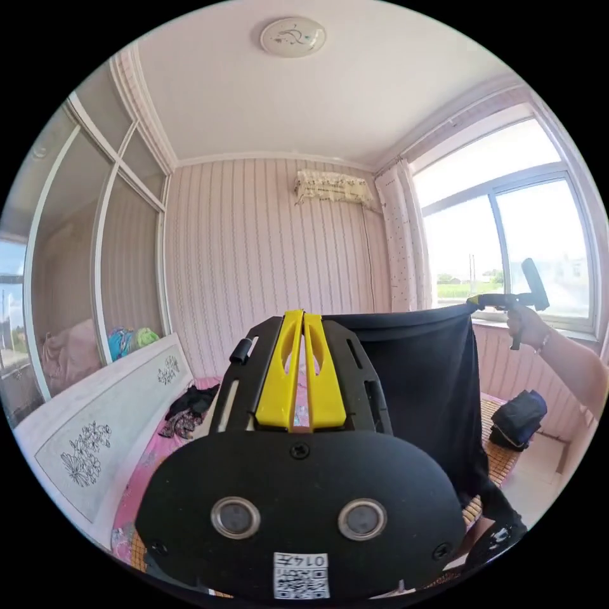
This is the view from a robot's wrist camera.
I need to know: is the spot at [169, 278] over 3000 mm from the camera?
no
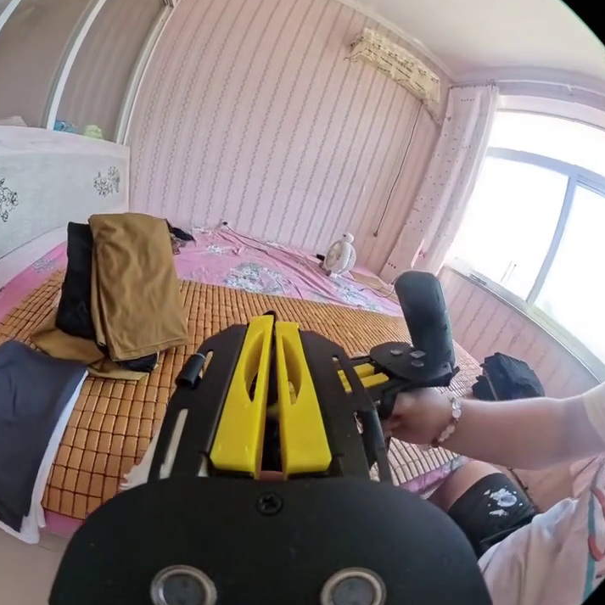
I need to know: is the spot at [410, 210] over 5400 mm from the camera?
no
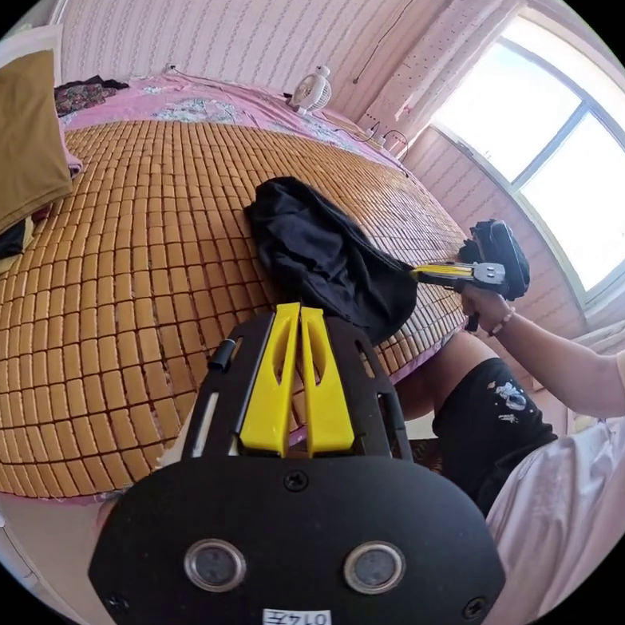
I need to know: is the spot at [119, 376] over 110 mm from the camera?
yes
